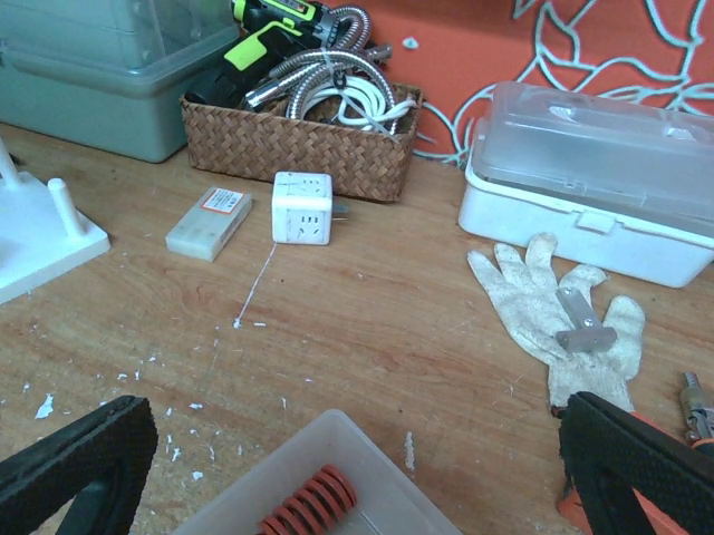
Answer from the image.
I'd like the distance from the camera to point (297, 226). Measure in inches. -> I'd estimate 16.8 in.
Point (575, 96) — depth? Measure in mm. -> 473 mm.
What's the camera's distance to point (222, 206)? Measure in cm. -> Somewhere near 45.3 cm.
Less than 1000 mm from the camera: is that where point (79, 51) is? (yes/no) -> Yes
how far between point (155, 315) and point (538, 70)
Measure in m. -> I get 0.518 m.
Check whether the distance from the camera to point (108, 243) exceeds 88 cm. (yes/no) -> No
